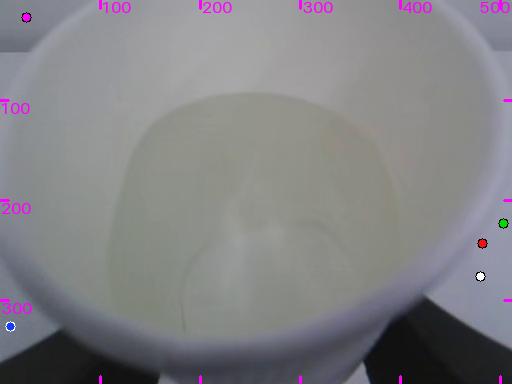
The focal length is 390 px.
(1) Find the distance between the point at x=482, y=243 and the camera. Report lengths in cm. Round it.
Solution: 21cm.
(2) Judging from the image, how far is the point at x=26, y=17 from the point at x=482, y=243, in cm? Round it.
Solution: 35cm.
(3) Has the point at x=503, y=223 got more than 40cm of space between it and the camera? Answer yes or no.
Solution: No.
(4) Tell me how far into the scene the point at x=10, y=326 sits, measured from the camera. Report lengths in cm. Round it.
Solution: 17cm.
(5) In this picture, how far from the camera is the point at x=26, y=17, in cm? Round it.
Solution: 31cm.
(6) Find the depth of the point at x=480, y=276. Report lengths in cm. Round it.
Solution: 20cm.
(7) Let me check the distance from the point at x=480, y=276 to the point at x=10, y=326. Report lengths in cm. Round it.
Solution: 22cm.
